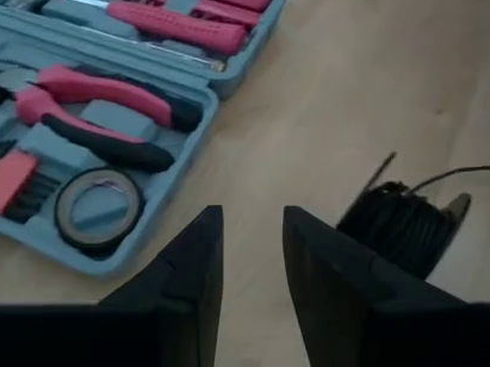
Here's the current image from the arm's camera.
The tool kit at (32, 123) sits 17.1 cm from the gripper's fingertips.
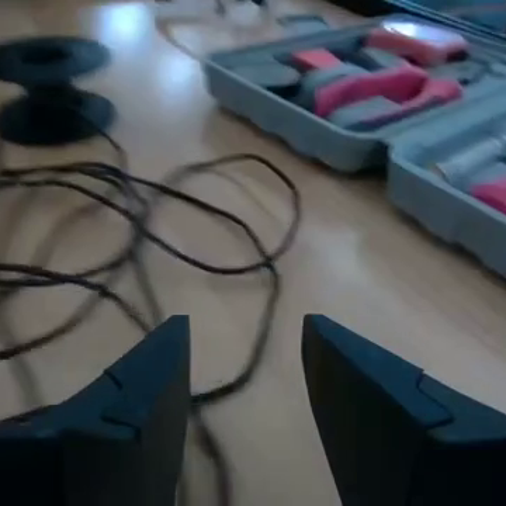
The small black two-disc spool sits 17.7 cm from the gripper's fingertips.
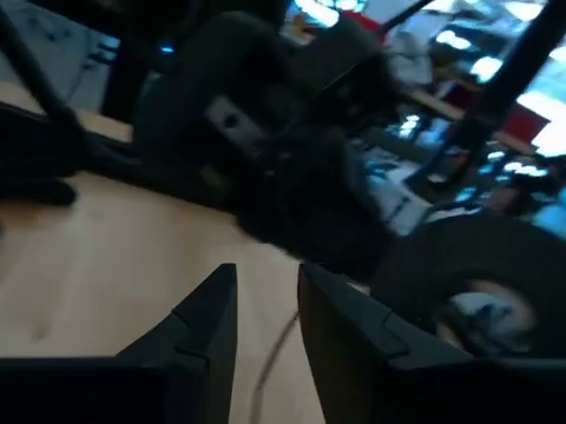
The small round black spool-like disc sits 6.4 cm from the gripper's fingertips.
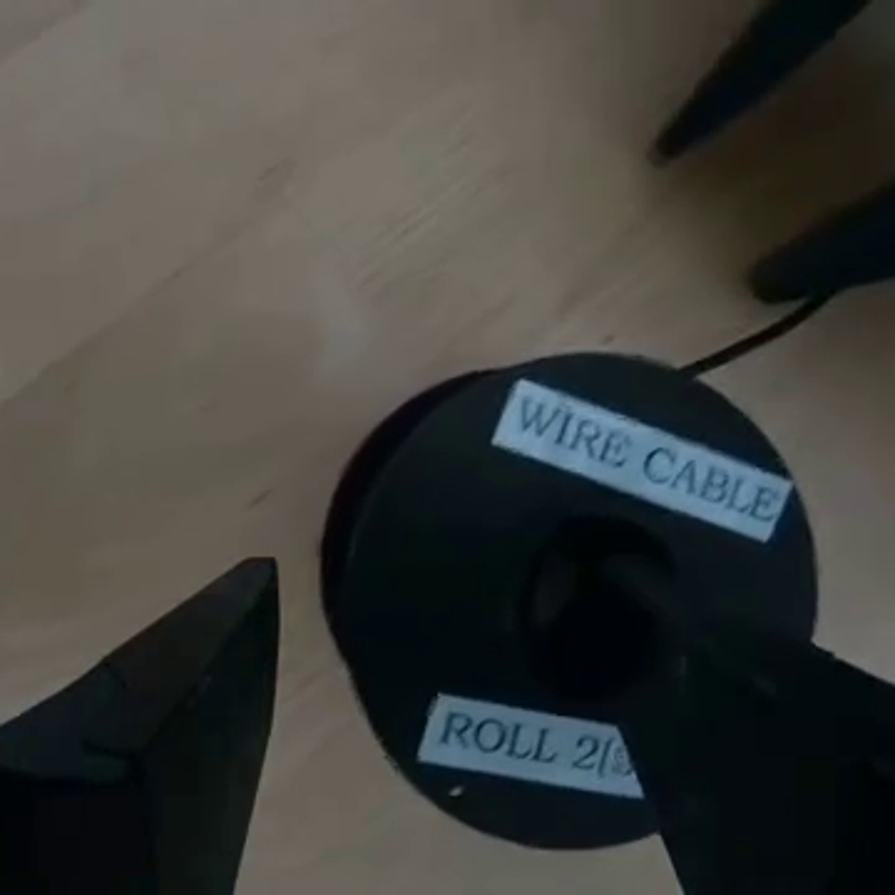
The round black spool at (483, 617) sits 0.8 cm from the gripper's fingertips.
